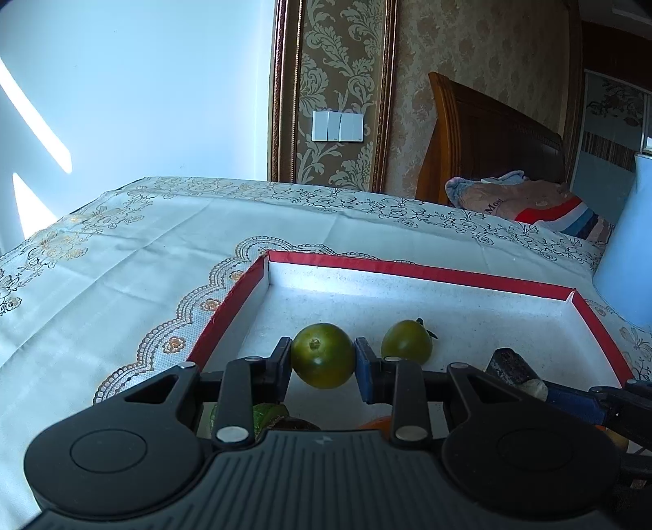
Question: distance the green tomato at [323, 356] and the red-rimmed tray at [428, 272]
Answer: The green tomato at [323, 356] and the red-rimmed tray at [428, 272] sit about 15.6 cm from each other.

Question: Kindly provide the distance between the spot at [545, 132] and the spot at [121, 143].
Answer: distance from the spot at [545, 132] to the spot at [121, 143] is roughly 238.2 cm

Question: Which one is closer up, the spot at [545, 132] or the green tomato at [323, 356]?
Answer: In the comparison between the spot at [545, 132] and the green tomato at [323, 356], the closer to the camera is the green tomato at [323, 356].

